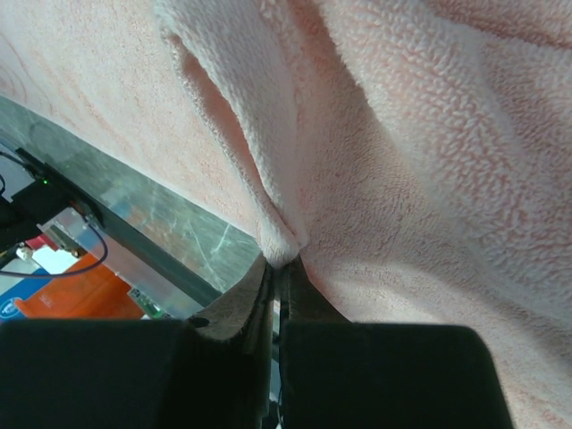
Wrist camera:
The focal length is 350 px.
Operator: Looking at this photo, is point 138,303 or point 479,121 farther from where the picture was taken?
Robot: Point 138,303
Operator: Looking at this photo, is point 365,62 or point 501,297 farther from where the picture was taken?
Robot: Point 501,297
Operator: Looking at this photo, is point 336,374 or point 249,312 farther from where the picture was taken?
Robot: Point 249,312
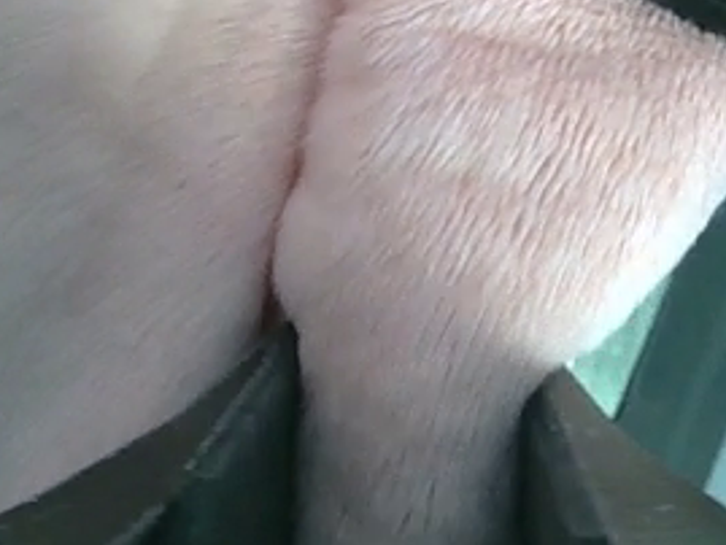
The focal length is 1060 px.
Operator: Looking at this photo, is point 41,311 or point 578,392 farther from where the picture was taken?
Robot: Point 41,311
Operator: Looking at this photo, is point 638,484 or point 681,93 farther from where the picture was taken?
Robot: Point 681,93
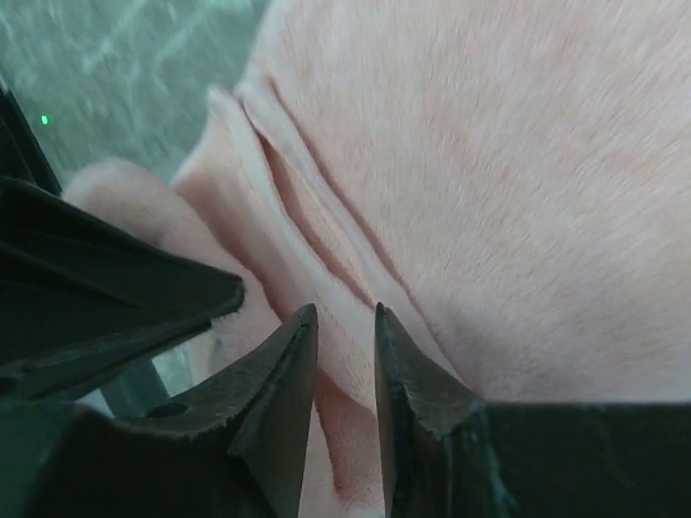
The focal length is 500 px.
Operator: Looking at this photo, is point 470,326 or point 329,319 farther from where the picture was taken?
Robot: Point 329,319
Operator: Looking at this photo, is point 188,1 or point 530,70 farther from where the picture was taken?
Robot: Point 188,1
